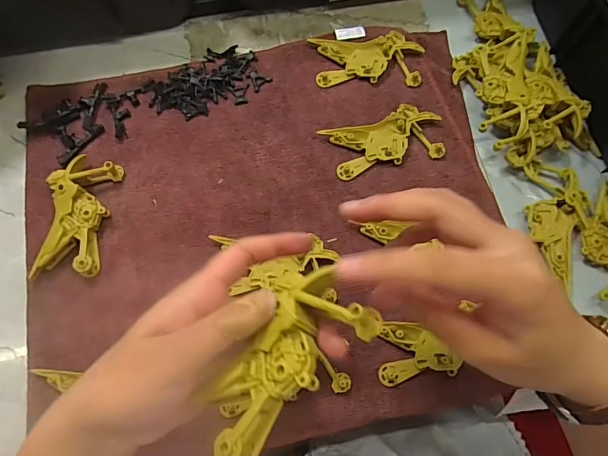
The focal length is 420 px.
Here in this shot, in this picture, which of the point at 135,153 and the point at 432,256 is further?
the point at 135,153

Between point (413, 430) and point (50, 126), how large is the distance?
0.436 m

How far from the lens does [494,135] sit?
383mm

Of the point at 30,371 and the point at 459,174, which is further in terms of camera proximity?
the point at 459,174

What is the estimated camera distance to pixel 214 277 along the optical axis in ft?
0.708

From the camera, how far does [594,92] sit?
1.199ft

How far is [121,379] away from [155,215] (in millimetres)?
189

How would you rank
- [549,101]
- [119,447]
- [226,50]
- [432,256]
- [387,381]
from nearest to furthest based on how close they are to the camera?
[432,256], [119,447], [387,381], [549,101], [226,50]

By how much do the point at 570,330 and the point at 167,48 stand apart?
407 mm

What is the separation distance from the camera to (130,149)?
0.371m

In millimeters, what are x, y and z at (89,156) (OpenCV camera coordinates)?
(-186, -62, 365)

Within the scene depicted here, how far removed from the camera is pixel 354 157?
36.9 cm

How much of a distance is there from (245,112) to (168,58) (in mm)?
102

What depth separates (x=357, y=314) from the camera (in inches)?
7.26

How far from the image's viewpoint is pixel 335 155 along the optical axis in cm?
37.1

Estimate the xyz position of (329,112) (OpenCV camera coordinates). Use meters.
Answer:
(0.023, -0.106, 0.386)

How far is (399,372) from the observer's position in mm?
317

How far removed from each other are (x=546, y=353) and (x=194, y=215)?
0.272 m

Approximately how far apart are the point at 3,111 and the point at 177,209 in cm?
19.7

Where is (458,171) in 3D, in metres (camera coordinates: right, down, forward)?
(0.135, -0.049, 0.368)

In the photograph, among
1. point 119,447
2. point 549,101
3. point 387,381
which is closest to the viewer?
point 119,447

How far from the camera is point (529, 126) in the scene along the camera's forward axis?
358 mm

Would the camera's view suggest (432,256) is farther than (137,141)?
No
